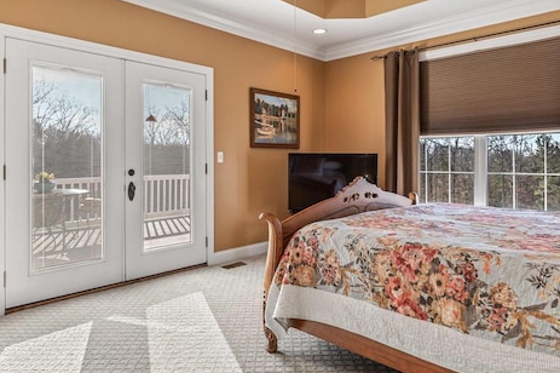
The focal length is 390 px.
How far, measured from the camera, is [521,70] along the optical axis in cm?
396

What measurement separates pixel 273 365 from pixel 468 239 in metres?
1.22

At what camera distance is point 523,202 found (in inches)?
160

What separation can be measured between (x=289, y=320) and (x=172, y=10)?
3028 mm

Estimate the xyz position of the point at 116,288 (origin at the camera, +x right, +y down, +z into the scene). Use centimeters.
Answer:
(-142, 88, 334)

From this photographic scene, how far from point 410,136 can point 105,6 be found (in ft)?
11.3

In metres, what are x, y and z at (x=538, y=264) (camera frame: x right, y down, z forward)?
(0.96, 0.29, 1.55)

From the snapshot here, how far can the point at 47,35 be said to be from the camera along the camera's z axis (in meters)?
2.86

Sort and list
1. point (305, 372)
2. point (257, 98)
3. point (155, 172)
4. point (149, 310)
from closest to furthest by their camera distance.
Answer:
point (305, 372)
point (149, 310)
point (155, 172)
point (257, 98)

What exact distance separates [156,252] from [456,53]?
3.77 meters

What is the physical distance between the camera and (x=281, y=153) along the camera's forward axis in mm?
4921

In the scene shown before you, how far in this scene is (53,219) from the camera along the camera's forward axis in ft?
9.82

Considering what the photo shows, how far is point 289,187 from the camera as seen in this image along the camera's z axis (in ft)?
14.9

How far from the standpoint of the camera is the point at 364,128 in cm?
512

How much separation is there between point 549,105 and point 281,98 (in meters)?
2.74

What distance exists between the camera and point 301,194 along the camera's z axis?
454 cm

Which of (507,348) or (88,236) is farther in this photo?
(88,236)

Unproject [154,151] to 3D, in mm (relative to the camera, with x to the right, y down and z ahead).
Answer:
(-1197, -328, 3626)

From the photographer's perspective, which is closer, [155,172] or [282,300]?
[282,300]

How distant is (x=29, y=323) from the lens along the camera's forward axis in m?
2.60

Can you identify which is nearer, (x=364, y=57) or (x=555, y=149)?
(x=555, y=149)

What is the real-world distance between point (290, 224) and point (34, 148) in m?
2.06

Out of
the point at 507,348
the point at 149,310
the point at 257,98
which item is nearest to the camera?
the point at 507,348
